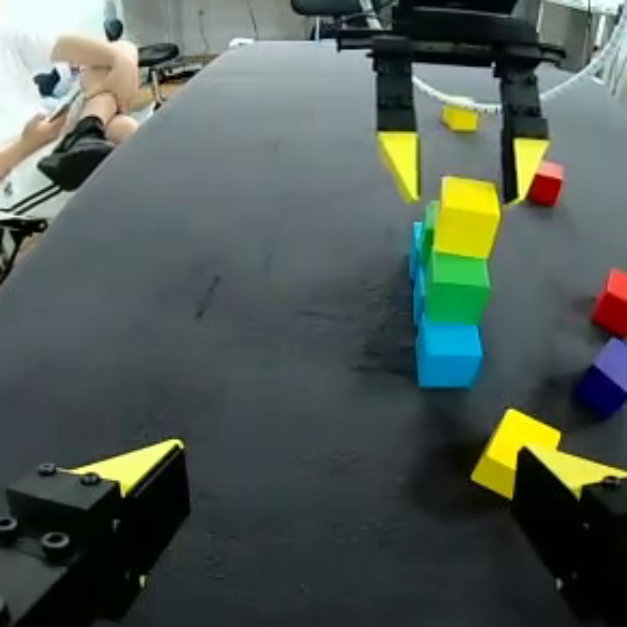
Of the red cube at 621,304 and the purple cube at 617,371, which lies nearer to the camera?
The purple cube.
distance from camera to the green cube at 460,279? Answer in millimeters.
224 millimeters.
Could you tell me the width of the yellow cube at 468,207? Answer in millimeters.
30 millimeters.
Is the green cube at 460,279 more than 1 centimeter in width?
Yes.
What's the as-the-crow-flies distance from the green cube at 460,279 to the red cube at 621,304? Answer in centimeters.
13 centimeters.
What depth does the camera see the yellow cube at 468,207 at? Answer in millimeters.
219 millimeters.
